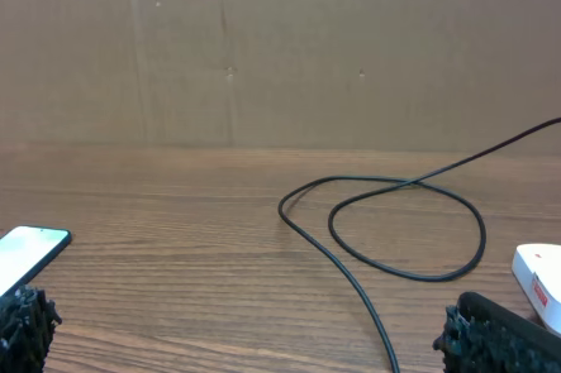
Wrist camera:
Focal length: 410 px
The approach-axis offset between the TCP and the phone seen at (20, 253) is 0.27 m.
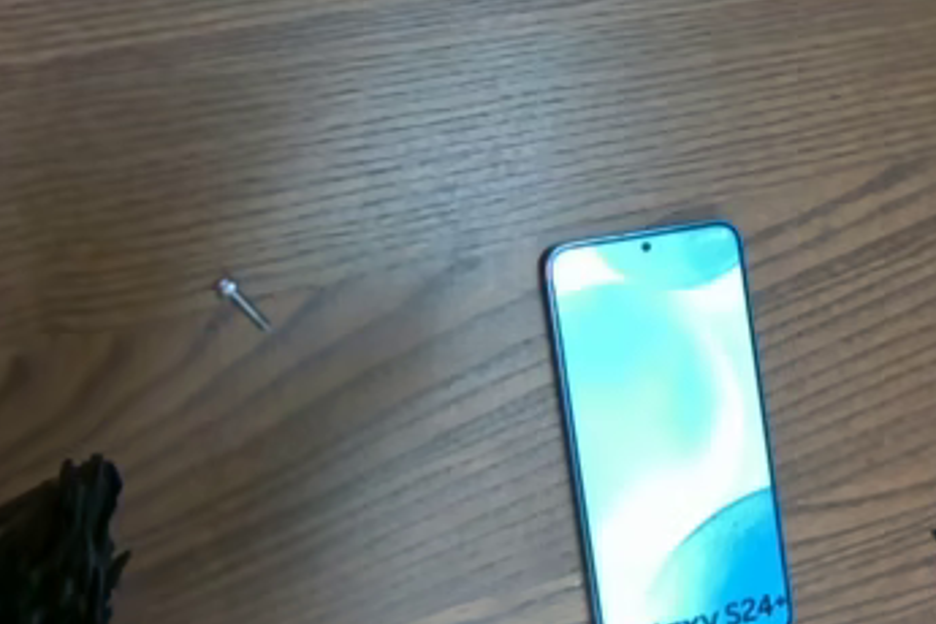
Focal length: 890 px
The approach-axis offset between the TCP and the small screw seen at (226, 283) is 0.18 m.
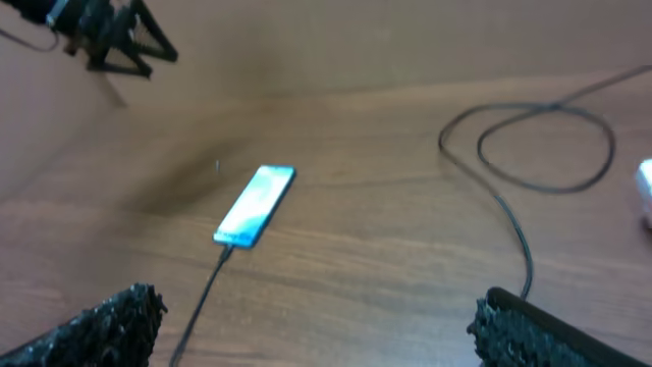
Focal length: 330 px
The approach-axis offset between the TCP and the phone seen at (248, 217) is 0.36 m.
